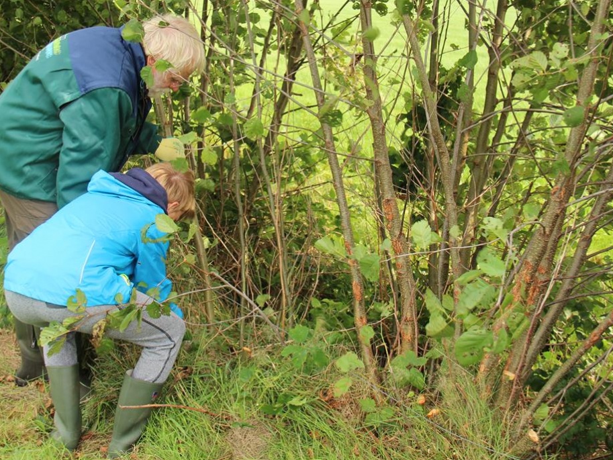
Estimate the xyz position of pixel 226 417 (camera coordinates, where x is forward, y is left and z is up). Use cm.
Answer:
(312, 33, -76)

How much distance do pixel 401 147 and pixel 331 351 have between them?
3.06ft

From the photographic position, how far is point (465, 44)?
11.5 feet

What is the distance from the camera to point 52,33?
4.39 metres

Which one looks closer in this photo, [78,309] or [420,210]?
[78,309]

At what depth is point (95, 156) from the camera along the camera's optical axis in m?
2.87

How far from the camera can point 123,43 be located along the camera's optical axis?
2877 millimetres

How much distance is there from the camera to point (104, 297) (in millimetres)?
2722

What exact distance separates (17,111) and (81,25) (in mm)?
1561

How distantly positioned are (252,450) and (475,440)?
0.84m

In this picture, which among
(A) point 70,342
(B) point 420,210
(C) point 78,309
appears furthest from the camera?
(B) point 420,210

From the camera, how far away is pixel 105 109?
2.82 m

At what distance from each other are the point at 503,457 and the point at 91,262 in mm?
1612

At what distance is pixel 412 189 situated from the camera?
11.9ft

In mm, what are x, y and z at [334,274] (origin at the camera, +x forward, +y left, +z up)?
(4082, -149, -235)

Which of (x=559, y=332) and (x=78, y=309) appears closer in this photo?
(x=78, y=309)

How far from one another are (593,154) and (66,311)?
1844 millimetres

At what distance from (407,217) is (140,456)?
62.9 inches

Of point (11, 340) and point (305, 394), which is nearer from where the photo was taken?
point (305, 394)

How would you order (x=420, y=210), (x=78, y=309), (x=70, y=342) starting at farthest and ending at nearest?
(x=420, y=210) → (x=70, y=342) → (x=78, y=309)

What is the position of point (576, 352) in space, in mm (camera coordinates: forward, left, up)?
(2688, -930, -422)

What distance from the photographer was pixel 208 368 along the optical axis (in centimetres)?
334

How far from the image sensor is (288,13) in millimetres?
2796
